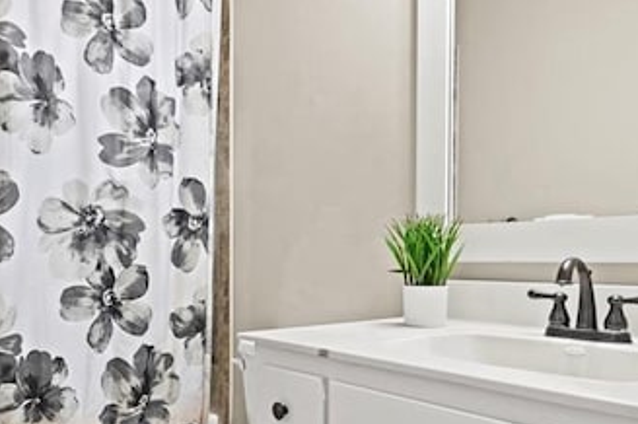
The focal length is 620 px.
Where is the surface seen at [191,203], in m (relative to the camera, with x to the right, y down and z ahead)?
(-0.46, -0.03, 2.19)

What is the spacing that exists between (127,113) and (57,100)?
228 mm

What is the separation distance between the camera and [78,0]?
1.98 m

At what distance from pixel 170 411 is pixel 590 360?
4.96ft

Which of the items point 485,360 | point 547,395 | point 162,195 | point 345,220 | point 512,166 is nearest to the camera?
point 547,395

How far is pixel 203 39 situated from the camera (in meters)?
2.25

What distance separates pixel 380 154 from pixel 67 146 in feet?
3.25

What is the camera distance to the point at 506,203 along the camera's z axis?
1.43 metres

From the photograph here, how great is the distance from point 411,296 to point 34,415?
1265 millimetres

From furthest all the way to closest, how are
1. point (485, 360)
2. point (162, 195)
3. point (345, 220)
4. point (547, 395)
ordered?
point (162, 195), point (345, 220), point (485, 360), point (547, 395)

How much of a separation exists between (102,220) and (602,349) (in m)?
1.52

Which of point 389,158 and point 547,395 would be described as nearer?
point 547,395

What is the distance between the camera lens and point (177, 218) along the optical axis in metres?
2.15

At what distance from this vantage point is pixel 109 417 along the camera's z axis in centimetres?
198

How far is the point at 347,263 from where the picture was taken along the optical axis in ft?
5.81

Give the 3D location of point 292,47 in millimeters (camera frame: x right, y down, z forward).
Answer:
(-91, -521, 2026)

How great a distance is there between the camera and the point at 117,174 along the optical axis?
79.7 inches

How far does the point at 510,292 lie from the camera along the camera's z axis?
1.38 meters

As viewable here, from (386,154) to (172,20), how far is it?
3.24 feet

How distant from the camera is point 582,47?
1.34 meters

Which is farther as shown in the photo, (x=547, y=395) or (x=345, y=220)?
(x=345, y=220)

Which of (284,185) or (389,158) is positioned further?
(284,185)

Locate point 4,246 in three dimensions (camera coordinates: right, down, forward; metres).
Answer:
(-0.94, 0.10, 1.79)
